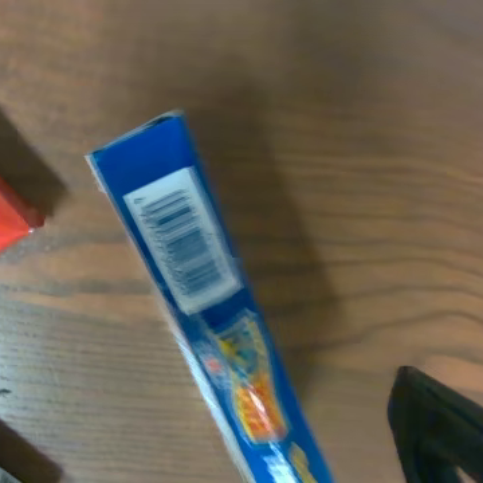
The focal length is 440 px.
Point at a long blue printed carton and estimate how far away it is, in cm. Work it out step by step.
Location: (145, 167)
Endpoints: (174, 328), (252, 296)
Span in the image = √((252 - 174)² + (328 - 296)²) = 84 px
True span ≈ 2.2 cm
Distance = focal length · true span / span in the image = 440 · 2.2 / 84 = 11.5 cm
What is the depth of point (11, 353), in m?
0.20
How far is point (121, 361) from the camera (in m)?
0.21
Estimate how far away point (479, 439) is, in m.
0.06
